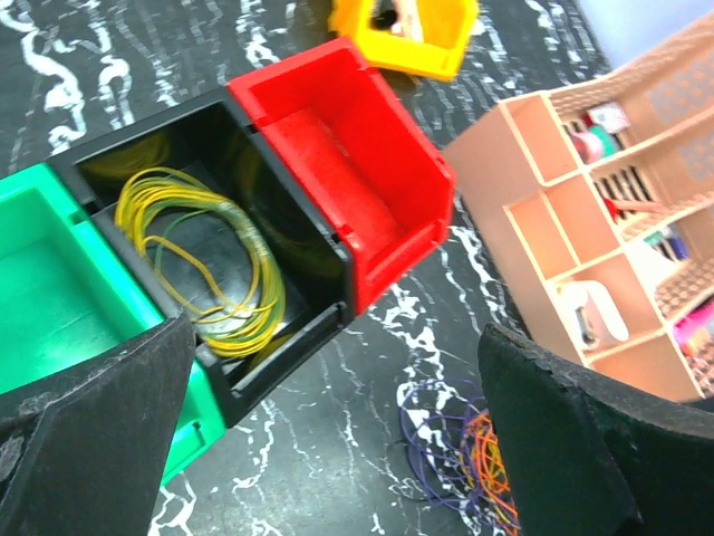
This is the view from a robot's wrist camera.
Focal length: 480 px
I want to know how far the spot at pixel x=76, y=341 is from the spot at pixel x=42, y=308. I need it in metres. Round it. roughly 0.03 m
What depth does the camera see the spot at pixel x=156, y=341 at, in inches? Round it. I'd estimate 5 in.
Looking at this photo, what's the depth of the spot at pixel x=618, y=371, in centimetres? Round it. Maybe 48 cm.
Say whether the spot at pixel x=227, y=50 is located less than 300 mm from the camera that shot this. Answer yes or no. No.
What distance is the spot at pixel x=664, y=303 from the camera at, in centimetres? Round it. Close to 52 cm.
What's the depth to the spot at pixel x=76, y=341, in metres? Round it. It's 0.29 m away.
